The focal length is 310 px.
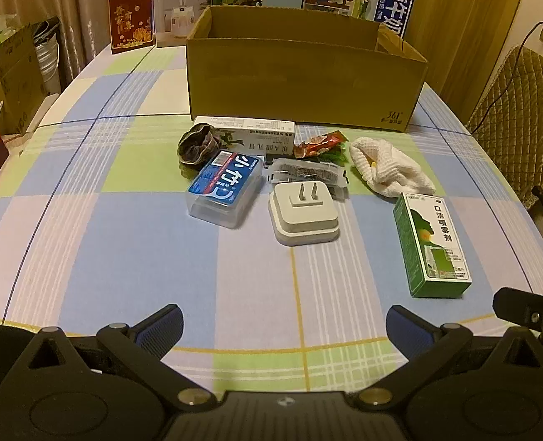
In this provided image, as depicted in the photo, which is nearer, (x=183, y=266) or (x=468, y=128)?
(x=183, y=266)

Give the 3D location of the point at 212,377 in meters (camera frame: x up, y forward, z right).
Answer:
(-0.120, 0.214, -0.047)

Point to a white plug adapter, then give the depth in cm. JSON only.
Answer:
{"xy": [303, 212], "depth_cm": 29.3}

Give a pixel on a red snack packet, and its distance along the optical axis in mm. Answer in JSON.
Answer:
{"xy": [320, 143], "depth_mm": 377}

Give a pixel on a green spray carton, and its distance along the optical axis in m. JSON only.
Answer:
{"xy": [432, 244], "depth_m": 0.274}

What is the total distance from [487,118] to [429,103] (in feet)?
1.639

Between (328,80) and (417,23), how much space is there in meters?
0.635

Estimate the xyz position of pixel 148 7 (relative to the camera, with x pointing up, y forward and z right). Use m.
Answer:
(0.499, 0.557, -0.292)

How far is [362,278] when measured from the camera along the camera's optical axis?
0.926 ft

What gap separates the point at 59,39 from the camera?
3.783 ft

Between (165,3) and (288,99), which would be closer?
(288,99)

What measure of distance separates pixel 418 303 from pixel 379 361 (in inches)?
2.96

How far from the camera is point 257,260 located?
0.945 feet

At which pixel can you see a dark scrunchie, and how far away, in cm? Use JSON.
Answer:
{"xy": [195, 148], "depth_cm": 33.2}

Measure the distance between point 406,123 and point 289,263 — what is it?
1.065 feet

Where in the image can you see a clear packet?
(308, 171)

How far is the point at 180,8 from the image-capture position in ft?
1.849

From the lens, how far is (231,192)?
29.9 cm

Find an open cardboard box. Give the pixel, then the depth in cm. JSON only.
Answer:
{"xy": [306, 84], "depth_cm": 39.3}

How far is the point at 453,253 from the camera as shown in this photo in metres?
0.269

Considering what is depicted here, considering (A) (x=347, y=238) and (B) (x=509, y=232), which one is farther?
(B) (x=509, y=232)

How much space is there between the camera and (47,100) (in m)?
1.116

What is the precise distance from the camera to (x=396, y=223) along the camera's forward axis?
33.2 centimetres
